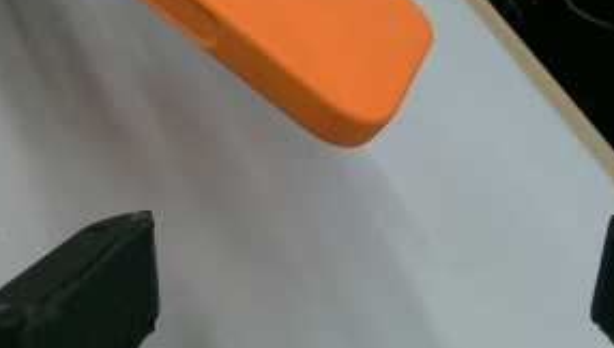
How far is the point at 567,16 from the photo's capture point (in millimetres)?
1339

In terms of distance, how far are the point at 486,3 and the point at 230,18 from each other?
42.7cm

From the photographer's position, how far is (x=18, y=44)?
0.627 feet

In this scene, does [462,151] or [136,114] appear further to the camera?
[462,151]

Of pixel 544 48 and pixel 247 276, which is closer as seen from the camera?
pixel 247 276

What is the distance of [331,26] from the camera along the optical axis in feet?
0.380

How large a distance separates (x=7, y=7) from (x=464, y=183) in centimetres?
23.3

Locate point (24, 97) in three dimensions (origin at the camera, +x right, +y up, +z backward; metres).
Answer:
(-0.105, 0.028, -0.179)

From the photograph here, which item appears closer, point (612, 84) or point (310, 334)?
point (310, 334)

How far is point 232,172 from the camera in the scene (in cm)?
19.9

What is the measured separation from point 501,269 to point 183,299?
16.0cm

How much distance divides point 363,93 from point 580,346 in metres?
0.202

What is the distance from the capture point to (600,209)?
1.014 ft

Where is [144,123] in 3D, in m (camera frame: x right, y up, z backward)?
(-0.066, 0.020, -0.194)

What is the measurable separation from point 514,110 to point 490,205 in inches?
4.24

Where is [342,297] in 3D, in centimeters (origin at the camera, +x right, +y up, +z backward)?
(1.5, -5.0, -18.6)

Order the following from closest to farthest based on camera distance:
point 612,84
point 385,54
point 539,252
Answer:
1. point 385,54
2. point 539,252
3. point 612,84

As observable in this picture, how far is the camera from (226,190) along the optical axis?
7.56 inches

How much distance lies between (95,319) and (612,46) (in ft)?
4.785

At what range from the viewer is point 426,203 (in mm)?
238

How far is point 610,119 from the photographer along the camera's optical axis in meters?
1.292

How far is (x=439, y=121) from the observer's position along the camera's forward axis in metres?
0.284

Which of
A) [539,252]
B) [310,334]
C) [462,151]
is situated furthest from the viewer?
[462,151]
